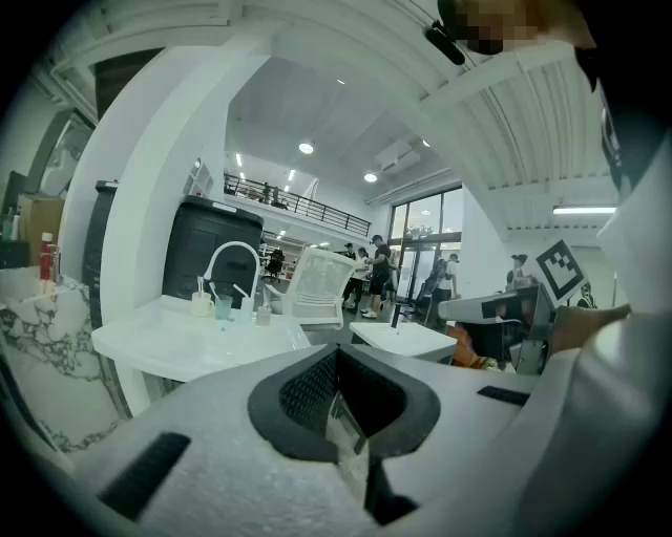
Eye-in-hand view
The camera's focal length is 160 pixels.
Point to the white faucet.

column 247, row 304

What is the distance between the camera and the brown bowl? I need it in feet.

I don't see a brown bowl.

